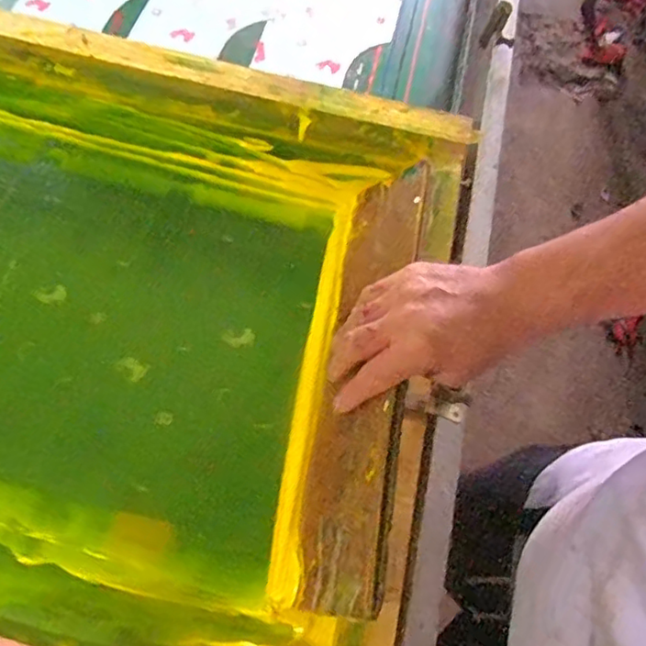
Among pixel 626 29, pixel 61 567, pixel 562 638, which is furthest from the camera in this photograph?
pixel 626 29

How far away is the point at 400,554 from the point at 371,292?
205mm

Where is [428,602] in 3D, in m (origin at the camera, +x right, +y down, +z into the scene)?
(0.093, 0.249, 0.526)

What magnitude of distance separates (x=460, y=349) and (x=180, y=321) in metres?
0.271

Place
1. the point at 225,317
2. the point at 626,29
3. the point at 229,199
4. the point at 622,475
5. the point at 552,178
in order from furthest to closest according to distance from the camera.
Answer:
the point at 626,29 > the point at 552,178 > the point at 229,199 > the point at 225,317 > the point at 622,475

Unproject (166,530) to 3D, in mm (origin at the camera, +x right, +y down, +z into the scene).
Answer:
(-129, 171, 487)

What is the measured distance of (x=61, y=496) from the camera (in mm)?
489

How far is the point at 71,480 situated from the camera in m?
0.496

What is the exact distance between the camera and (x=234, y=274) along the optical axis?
588 millimetres

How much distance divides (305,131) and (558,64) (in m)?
1.849

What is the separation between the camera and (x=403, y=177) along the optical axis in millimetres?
562

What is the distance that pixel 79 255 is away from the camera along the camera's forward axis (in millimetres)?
584

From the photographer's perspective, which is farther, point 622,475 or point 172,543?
point 172,543

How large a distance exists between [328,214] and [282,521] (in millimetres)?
314

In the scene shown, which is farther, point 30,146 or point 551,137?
point 551,137

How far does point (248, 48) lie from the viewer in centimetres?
72.9

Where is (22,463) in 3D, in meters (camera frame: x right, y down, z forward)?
(-0.254, 0.119, 0.499)

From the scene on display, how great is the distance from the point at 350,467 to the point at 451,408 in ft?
0.390

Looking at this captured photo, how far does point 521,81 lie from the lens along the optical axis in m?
2.020

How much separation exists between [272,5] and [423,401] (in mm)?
575

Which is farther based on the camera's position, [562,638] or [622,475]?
[622,475]

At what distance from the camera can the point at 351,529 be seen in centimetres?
41.5

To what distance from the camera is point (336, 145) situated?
0.659 metres
